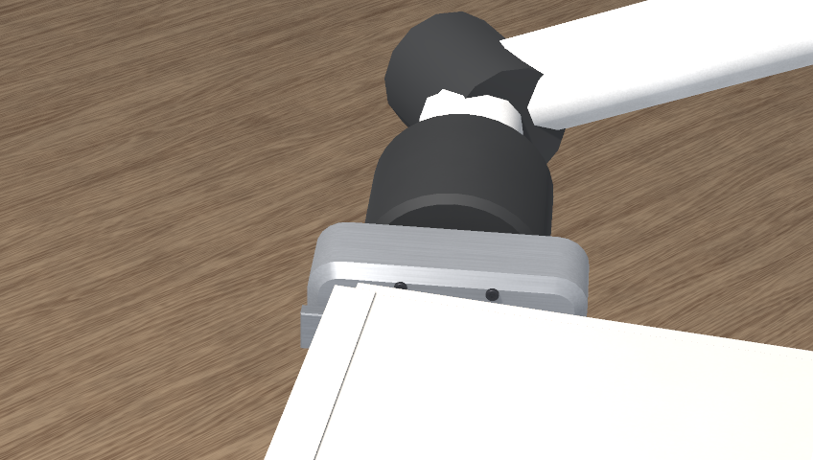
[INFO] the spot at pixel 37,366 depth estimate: 2.42m
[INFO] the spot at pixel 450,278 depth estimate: 0.80m
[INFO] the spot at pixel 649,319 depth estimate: 2.62m
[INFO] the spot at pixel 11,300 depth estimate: 2.55m
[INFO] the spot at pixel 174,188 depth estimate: 2.83m
